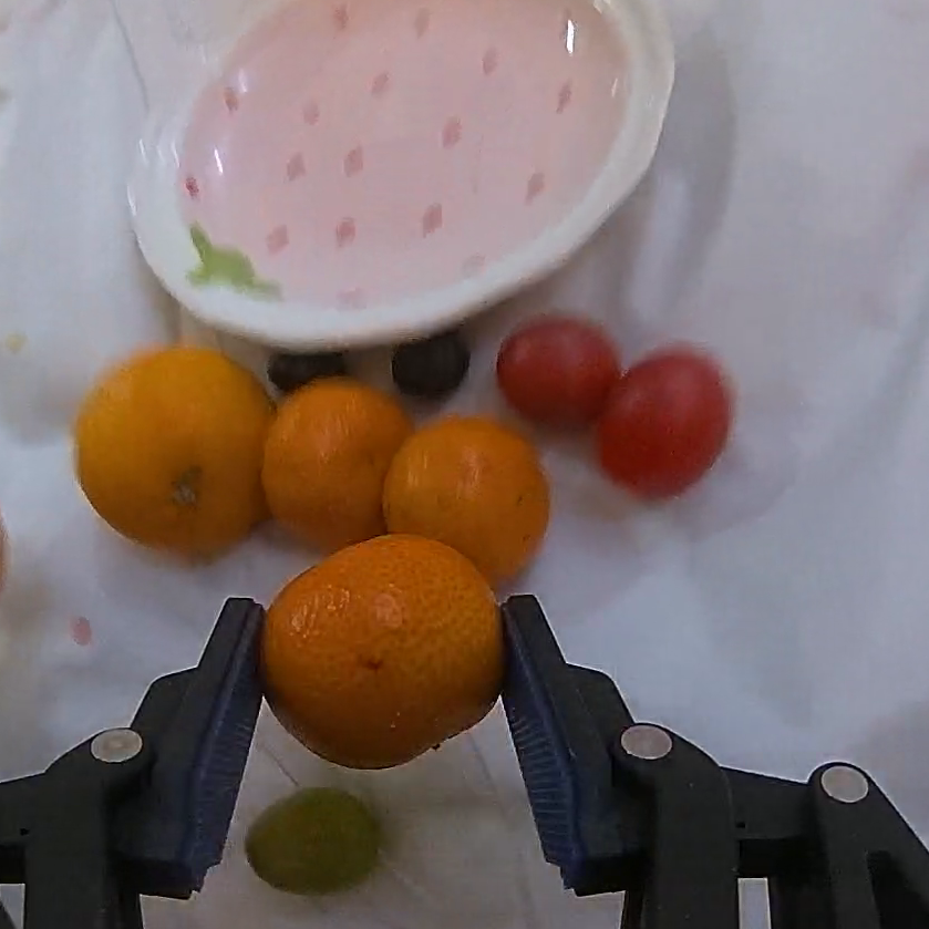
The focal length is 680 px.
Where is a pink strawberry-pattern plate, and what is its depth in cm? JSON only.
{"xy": [442, 103], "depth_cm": 22.4}
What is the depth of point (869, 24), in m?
0.152
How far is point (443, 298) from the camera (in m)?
0.175
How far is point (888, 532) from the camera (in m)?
0.126
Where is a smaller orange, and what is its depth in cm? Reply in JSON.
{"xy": [466, 483], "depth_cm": 15.9}
